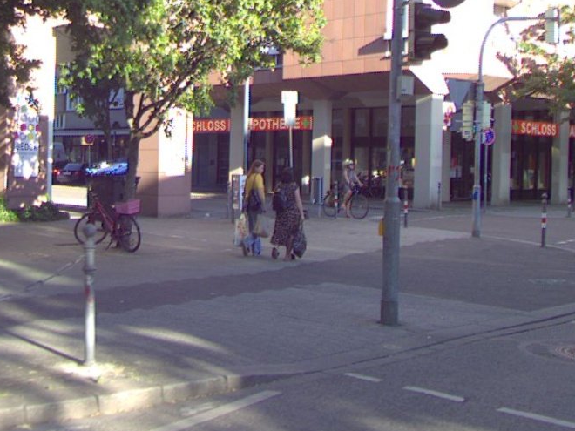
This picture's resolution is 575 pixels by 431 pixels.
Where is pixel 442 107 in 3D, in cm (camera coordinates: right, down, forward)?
(560, -396, 3456)

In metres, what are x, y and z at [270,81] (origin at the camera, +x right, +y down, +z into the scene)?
(-0.82, -5.62, 38.19)

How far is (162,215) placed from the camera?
78.7 feet

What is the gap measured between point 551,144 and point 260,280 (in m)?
37.8

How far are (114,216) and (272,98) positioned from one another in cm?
3025

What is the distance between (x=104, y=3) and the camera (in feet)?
32.5

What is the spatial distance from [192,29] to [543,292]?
839cm

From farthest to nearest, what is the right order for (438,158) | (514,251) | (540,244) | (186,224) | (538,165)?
(538,165) > (438,158) > (186,224) > (540,244) > (514,251)

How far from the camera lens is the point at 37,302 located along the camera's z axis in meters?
9.03

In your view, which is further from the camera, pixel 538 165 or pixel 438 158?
pixel 538 165

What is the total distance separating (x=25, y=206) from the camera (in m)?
20.8

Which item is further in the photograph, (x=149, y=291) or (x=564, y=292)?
(x=564, y=292)

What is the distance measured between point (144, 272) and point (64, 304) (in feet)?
11.1

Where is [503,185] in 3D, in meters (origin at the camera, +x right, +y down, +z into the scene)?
(8.44, -1.26, 38.18)

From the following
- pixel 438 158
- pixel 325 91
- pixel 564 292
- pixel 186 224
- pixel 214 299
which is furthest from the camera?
pixel 325 91

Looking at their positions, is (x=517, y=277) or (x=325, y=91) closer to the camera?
(x=517, y=277)

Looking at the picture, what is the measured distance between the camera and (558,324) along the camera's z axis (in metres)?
9.54

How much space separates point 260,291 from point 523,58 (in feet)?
92.6

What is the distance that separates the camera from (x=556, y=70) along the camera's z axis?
1398 inches

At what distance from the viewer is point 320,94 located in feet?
124

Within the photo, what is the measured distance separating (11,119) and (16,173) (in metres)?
1.31

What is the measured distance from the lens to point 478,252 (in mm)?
16392

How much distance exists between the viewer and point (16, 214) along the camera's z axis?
66.0ft
